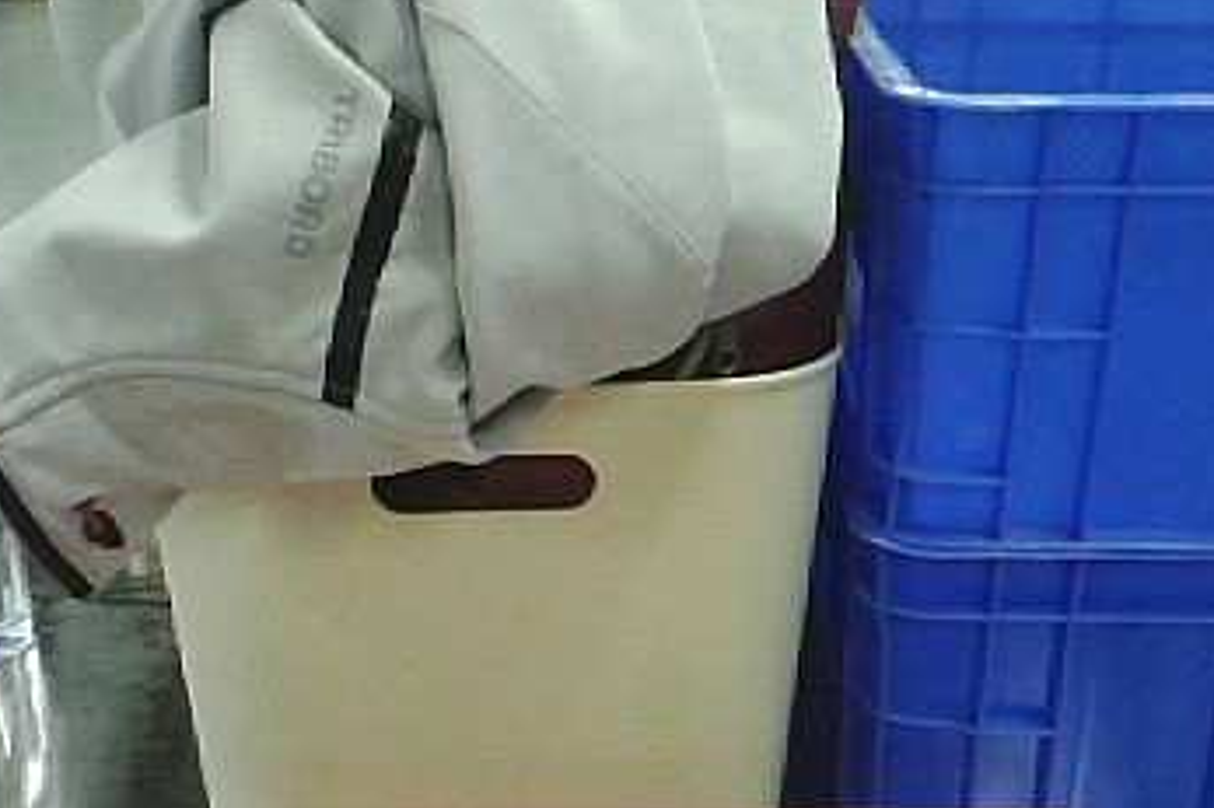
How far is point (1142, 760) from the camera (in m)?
0.665
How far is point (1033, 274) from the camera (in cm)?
57.4
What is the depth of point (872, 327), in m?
0.618
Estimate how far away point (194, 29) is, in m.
0.521
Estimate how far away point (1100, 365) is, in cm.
59.2
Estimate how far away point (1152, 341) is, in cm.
58.9
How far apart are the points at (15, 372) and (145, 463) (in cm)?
4.3
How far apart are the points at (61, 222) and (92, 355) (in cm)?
4.0
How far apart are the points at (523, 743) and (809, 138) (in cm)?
24.6
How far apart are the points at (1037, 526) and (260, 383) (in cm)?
28.6
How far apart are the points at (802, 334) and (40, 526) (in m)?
0.270
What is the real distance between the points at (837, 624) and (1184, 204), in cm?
21.6
